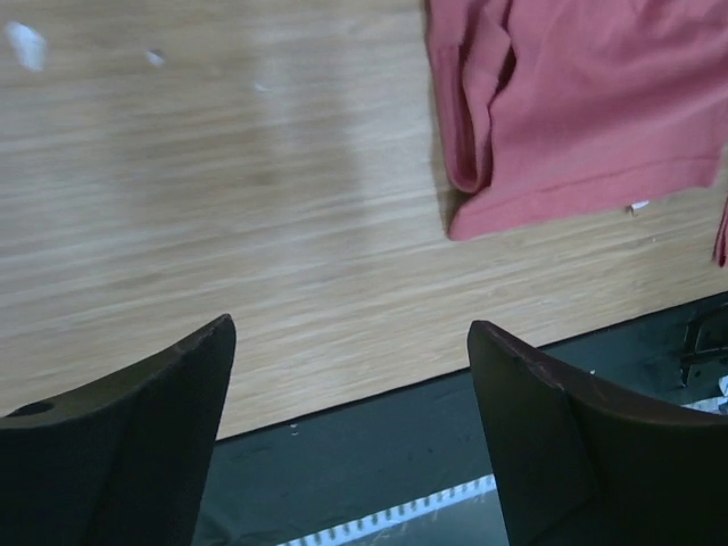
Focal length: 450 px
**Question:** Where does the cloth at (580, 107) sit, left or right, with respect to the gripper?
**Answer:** right

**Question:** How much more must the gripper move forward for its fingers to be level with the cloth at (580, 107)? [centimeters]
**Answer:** 15.4

